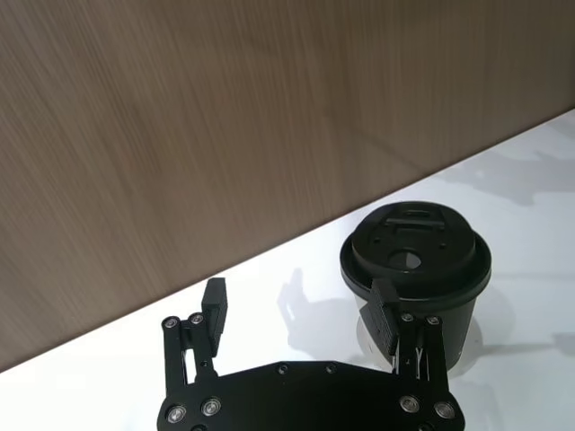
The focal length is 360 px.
Question: The cup seen at [415, 269] vs the spot at [141, 258]: is the first one nearer the camera?
A: Yes
B: No
Answer: A

Question: The spot at [391, 134] and the cup seen at [415, 269]: distance?
A: 24.3 in
B: 5.5 in
C: 2.6 in
D: 11.6 in
Answer: D

Question: What's the depth of the spot at [494, 30] in this frame?
A: 4.2 in
B: 18.0 in
C: 8.7 in
Answer: B

